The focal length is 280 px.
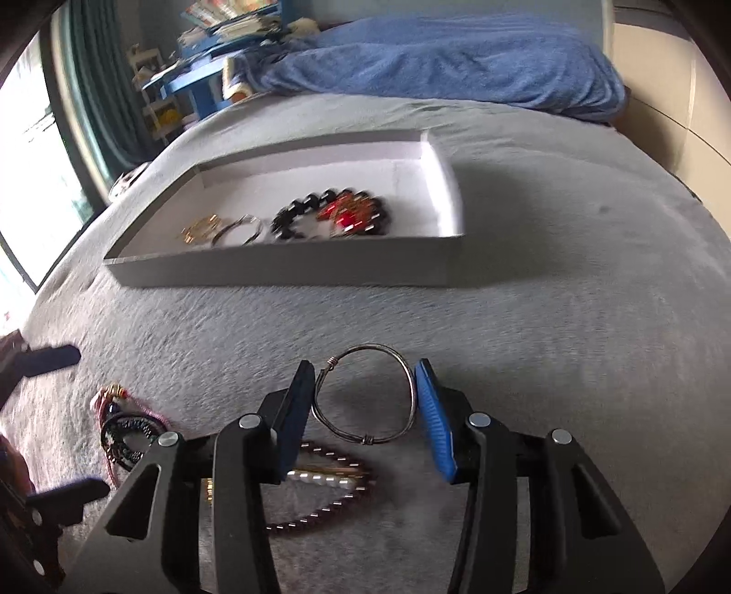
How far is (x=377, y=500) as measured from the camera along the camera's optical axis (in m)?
0.091

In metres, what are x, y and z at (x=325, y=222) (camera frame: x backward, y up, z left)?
(-0.210, 0.060, 0.028)

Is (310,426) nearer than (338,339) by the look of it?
Yes

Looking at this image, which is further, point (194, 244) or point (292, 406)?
point (194, 244)

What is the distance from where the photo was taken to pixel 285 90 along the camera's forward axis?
74.2cm

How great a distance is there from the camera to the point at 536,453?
0.063 meters

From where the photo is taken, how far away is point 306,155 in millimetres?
279

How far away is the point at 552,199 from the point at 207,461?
0.316m

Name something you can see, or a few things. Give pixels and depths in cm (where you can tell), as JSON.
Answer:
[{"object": "grey tray", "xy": [283, 274], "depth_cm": 16.3}, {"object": "silver wire bangle", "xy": [366, 394]}, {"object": "black-and-red bead bracelet", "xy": [333, 215]}]

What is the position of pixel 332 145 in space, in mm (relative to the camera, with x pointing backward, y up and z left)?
(-270, 167, 32)

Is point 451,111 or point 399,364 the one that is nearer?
point 399,364

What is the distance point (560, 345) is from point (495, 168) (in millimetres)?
226

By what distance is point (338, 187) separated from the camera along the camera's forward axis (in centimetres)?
24.8

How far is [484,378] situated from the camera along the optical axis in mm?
121

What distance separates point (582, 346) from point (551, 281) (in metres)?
0.051

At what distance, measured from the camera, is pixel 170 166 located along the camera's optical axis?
1.377 feet

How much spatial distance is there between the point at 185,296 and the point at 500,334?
0.684 ft

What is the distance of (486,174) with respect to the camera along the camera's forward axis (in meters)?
0.255
